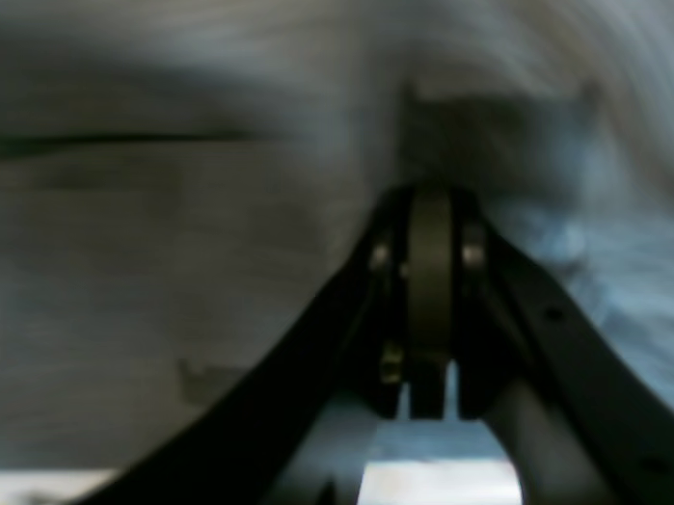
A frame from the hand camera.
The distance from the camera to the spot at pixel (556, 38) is 11 centimetres.
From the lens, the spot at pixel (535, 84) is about 11 centimetres away.
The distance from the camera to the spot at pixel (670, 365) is 14 centimetres.
